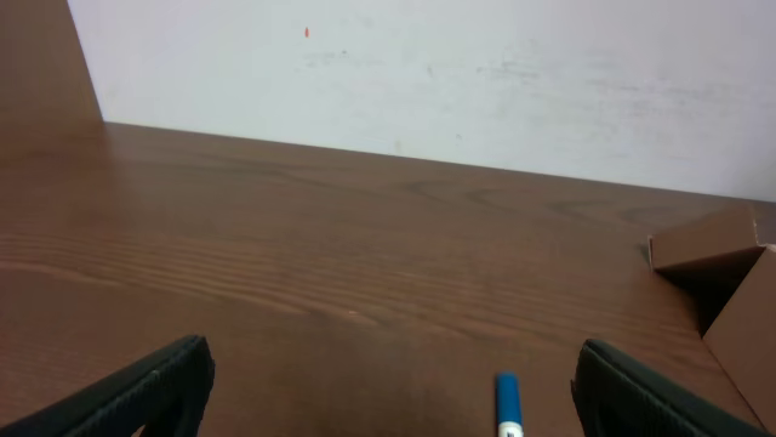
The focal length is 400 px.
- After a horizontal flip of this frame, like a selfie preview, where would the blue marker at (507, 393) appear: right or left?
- left
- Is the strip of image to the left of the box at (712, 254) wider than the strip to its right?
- yes
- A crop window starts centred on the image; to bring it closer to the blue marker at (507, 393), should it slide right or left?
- right
